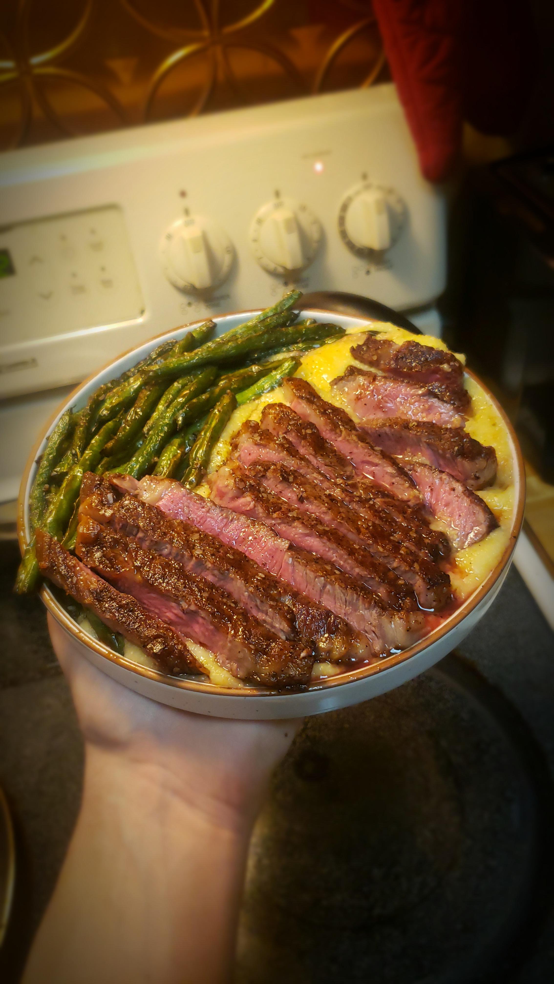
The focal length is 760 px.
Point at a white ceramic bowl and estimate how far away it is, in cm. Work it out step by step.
Pixel: (262, 696)
Opposite edges: (18, 530), (455, 644)
Apparent size = √((455 − 18)² + (644 − 530)²) = 452 px
Actual size ≈ 18.0 cm
Depth = focal length × actual size / apparent size = 760 × 18.0 / 452 = 30.3 cm
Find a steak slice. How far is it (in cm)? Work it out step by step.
Pixel: (286, 564)
Opposite edges: (117, 475), (416, 638)
Apparent size = √((416 − 117)² + (638 − 475)²) = 341 px
Actual size ≈ 14.9 cm
Depth = focal length × actual size / apparent size = 760 × 14.9 / 341 = 33.2 cm
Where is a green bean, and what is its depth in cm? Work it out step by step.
Pixel: (62, 506)
Opposite edges: (17, 592), (115, 419)
Apparent size = √((115 − 17)² + (592 − 419)²) = 199 px
Actual size ≈ 9.5 cm
Depth = focal length × actual size / apparent size = 760 × 9.5 / 199 = 36.3 cm
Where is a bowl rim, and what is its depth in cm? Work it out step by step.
Pixel: (250, 689)
Opposite edges: (21, 543), (510, 555)
Apparent size = √((510 − 21)² + (555 − 543)²) = 489 px
Actual size ≈ 19.6 cm
Depth = focal length × actual size / apparent size = 760 × 19.6 / 489 = 30.5 cm
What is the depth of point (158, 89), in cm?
40.5
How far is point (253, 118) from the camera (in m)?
0.404
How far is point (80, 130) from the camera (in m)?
0.391
